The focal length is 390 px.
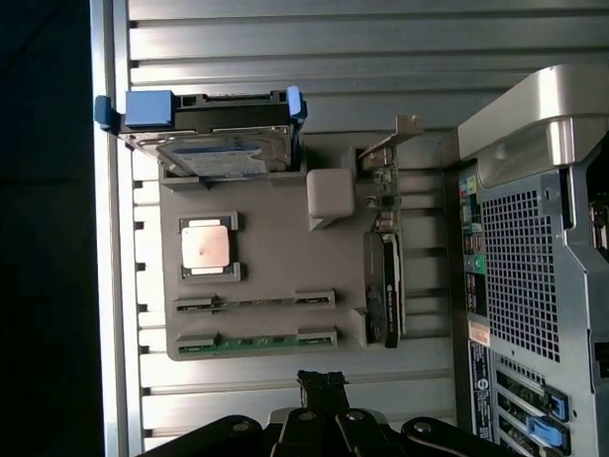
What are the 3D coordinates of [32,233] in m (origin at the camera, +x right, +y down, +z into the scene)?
(-0.835, 0.015, 1.181)

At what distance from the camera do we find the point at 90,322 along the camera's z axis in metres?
1.17

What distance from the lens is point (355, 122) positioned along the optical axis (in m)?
0.39

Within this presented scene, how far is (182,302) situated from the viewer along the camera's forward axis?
1.126 feet

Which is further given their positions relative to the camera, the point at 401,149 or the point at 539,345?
the point at 401,149

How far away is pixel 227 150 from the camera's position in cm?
26.2

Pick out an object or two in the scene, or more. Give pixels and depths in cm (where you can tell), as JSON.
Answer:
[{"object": "ram", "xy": [255, 341], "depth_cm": 35.3}, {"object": "hard drive", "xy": [220, 154], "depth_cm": 27.3}, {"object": "grey holder", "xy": [275, 243], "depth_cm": 36.8}, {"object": "table", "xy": [285, 83]}, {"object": "card", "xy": [383, 292], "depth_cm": 30.0}, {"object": "processor", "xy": [207, 247], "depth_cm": 35.3}]

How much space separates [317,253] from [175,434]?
22.0 cm

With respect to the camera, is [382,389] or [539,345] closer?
[539,345]

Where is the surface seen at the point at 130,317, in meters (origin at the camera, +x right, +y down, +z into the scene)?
(-0.167, 0.085, 0.370)

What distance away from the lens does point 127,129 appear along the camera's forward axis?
0.23 meters

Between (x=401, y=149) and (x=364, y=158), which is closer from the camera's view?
(x=364, y=158)

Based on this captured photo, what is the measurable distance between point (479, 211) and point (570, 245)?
0.348ft

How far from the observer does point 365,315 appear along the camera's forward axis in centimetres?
34.1

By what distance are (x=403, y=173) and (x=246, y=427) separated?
1.087 feet

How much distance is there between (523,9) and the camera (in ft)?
1.33

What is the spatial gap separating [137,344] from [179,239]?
0.11m

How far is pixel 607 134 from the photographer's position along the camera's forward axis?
0.23m
